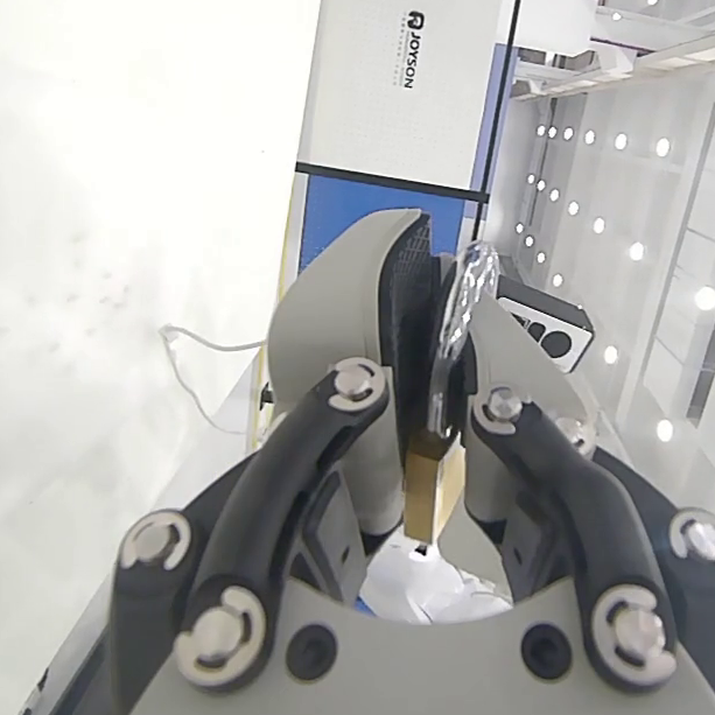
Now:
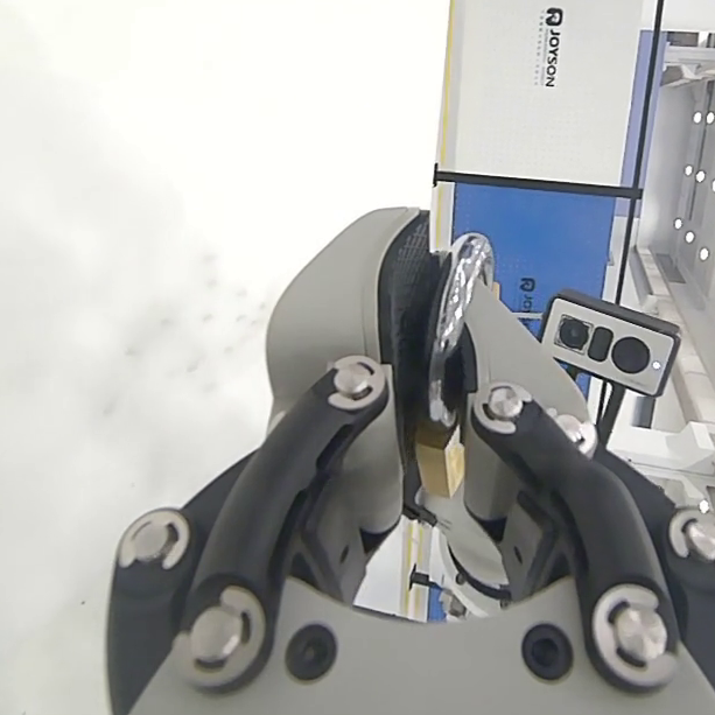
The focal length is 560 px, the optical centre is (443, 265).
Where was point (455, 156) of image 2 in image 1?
[311, 148]
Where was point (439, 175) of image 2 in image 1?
[297, 166]
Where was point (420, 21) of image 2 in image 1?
[293, 16]
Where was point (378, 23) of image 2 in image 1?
[254, 16]
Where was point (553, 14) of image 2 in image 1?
[415, 17]
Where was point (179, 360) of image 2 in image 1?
[43, 340]
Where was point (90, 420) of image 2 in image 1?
out of view
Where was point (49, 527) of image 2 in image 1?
out of view
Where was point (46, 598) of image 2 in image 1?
out of view
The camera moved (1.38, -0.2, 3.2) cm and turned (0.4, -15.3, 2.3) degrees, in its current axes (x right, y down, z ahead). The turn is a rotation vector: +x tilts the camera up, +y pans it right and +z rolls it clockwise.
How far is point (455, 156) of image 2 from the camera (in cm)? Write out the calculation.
Same point in image 1: (311, 148)
Lens distortion: small
Without the rotation = (311, 148) rotated by (-0.4, 15.3, -2.3) degrees = (459, 157)
Disparity in x = 459 − 455 = 4 px, too small to triangulate
Depth by eye ≈ 316.8 cm
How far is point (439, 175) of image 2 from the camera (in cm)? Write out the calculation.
Same point in image 1: (297, 166)
Lens distortion: small
Without the rotation = (297, 166) rotated by (-0.4, 15.3, -2.3) degrees = (446, 176)
Disparity in x = 446 − 439 = 7 px, too small to triangulate
Depth by eye ≈ 325.9 cm
